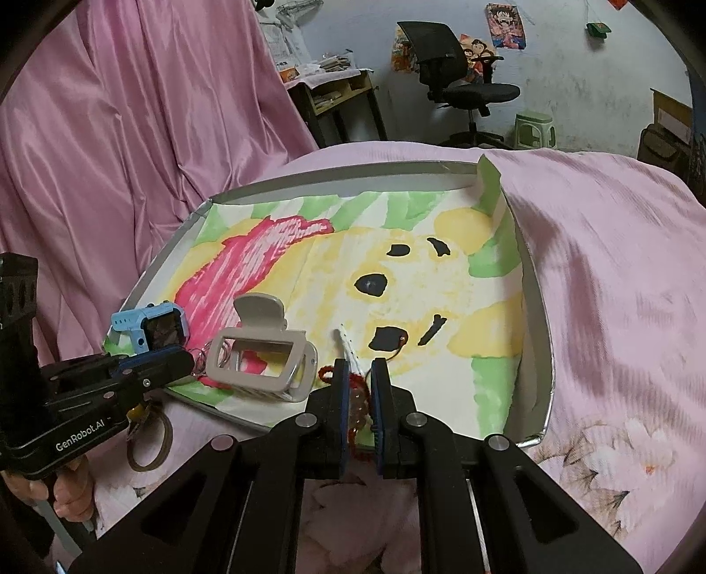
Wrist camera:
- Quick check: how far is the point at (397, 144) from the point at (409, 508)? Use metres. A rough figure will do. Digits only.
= 0.47
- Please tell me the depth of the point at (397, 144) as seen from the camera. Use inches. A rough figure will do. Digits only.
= 16
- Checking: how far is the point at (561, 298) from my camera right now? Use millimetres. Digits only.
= 134
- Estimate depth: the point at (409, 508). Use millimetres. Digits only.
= 93
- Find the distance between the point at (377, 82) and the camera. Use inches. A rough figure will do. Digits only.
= 57
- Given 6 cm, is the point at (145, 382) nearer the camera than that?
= no
